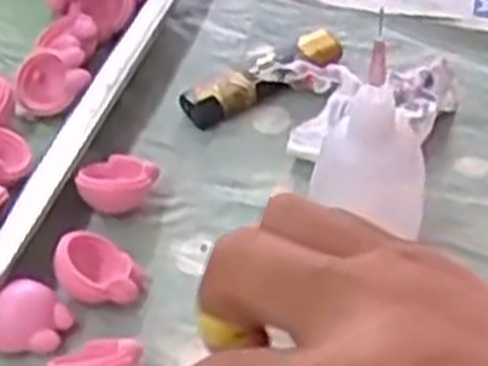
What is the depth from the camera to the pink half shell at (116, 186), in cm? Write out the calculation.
Edge pixels: (74, 183), (157, 183)
Physical size across the view ≈ 3.4 cm
Size in pixels = 157 - 74 = 83 px
Focal length ≈ 980 px
Depth = focal length * physical size / size in pixels = 980 * 3.4 / 83 = 40.1 cm
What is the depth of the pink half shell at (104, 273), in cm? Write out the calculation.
Edge pixels: (53, 269), (142, 270)
Physical size across the view ≈ 3.4 cm
Size in pixels = sqrt((142 - 53)^2 + (270 - 269)^2) = 89 px
Depth = focal length * physical size / size in pixels = 980 * 3.4 / 89 = 37.4 cm
